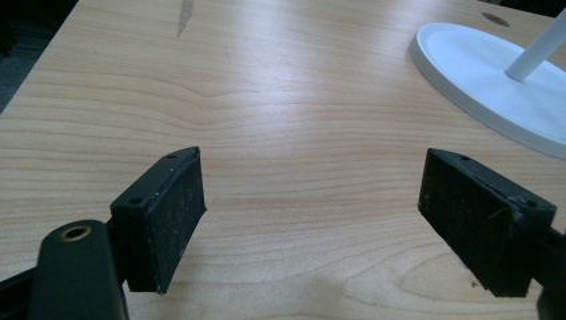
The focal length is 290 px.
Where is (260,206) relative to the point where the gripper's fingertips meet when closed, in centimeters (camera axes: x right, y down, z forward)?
(-2.0, 1.9, 2.2)

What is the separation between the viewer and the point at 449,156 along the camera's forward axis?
87 millimetres

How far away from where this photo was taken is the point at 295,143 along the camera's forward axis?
166mm

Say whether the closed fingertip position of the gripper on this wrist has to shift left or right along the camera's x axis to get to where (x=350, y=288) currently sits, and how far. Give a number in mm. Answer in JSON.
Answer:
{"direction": "right", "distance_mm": 18}

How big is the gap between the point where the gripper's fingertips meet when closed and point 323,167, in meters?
0.049

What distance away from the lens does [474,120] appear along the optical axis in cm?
23.3

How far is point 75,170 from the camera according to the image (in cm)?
12.4

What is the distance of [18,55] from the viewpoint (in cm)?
106.9

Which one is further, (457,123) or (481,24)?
(481,24)

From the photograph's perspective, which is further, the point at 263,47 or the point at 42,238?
the point at 263,47

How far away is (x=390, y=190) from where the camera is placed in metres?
0.160

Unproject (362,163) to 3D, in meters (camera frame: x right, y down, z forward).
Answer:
(0.046, 0.002, 0.168)

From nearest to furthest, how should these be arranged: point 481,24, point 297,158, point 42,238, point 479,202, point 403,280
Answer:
point 479,202, point 42,238, point 403,280, point 297,158, point 481,24

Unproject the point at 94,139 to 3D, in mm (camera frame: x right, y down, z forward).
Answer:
(-89, -10, 136)

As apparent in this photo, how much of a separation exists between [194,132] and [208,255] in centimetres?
6.8

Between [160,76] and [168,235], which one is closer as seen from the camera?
[168,235]

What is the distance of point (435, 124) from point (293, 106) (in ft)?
0.366

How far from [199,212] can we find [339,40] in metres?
0.230

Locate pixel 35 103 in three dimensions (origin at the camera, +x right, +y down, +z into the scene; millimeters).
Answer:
(-122, -28, 141)

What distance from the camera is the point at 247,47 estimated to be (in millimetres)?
222

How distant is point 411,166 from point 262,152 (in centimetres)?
9.4

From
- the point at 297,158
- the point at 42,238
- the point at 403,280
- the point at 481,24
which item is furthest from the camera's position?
the point at 481,24

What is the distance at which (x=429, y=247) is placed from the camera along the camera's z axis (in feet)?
0.464

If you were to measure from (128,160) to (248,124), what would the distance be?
65 mm

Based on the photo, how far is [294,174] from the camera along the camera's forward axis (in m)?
0.151

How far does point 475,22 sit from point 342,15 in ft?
0.851

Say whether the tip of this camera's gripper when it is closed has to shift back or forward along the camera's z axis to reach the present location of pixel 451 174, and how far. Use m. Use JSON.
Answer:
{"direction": "back", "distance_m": 0.030}
